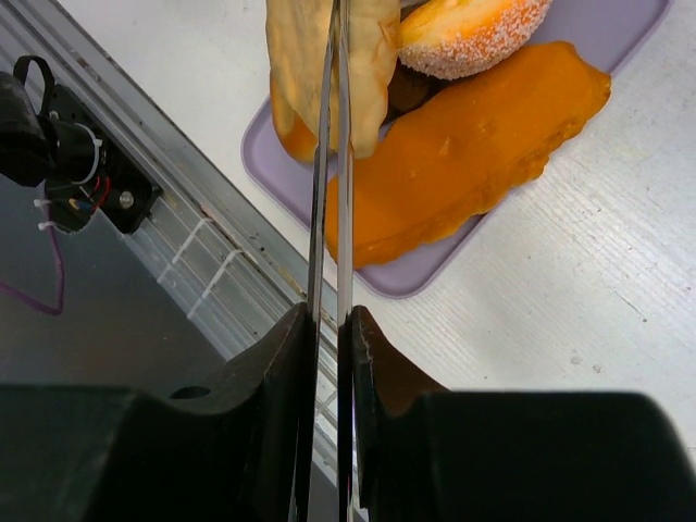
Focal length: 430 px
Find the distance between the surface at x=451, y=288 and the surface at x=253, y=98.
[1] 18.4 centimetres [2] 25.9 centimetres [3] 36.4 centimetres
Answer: [2] 25.9 centimetres
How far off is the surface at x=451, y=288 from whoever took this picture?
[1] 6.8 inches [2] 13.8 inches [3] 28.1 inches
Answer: [2] 13.8 inches
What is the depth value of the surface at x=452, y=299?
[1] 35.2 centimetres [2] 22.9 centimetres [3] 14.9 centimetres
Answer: [1] 35.2 centimetres
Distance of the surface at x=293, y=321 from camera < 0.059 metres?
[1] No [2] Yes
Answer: [1] No
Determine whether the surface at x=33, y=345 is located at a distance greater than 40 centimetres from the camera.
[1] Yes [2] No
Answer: [1] Yes
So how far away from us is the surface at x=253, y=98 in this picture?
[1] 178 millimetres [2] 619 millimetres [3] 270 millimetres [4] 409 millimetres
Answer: [4] 409 millimetres
